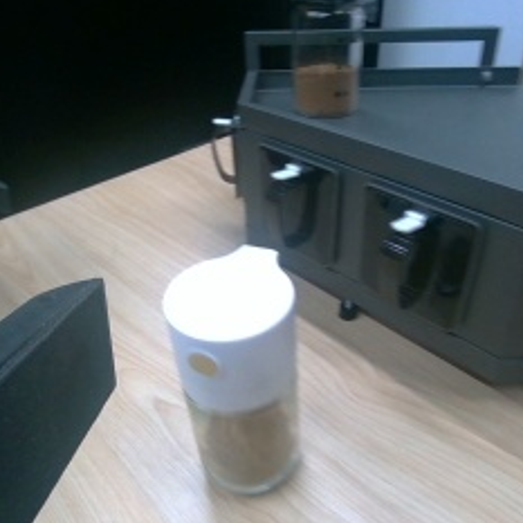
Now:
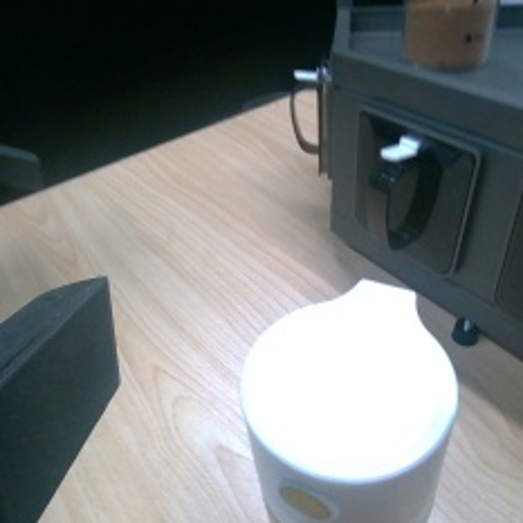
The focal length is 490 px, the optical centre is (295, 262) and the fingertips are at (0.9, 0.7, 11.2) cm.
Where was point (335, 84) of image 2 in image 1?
[242, 127]
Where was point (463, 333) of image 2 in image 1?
[346, 311]
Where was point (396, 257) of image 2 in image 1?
[291, 255]
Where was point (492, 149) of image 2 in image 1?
[346, 169]
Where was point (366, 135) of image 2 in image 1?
[265, 164]
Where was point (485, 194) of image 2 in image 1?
[346, 202]
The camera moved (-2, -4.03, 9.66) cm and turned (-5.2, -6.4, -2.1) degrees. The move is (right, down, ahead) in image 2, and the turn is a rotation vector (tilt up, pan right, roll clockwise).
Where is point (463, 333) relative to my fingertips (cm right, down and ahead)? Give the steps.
Match in image 1: (346, 311)
Lens distortion: small
With the camera's turn undone = (346, 311) rotated by (5.2, 6.4, 2.1) degrees = (401, 270)
Shift in y = 270 − 333 = -63 px
Pixels from centre = 270 − 262 = 8 px
Depth = (focal length × move down − pixels from centre × move ahead) / shift = (490 × (-4.03) − 8 × 9.66) / (-63) = (-1974.7 − 77.28) / (-63) = -2051.98 / (-63) = 32.6 cm
Right of the camera = (x − centre x) × depth / focal length = (463 − 295) × 32.6 / 490 = 11.2 cm
Down from the camera = (y − centre y) × depth / focal length = (333 − 262) × 32.6 / 490 = 4.7 cm
Offset = (right, down, depth) − fingertips = (11.2, 4.7, 32.6) − (0.9, 0.7, 11.2) = (10.3, 4.0, 21.4) cm
Between the fingers? no
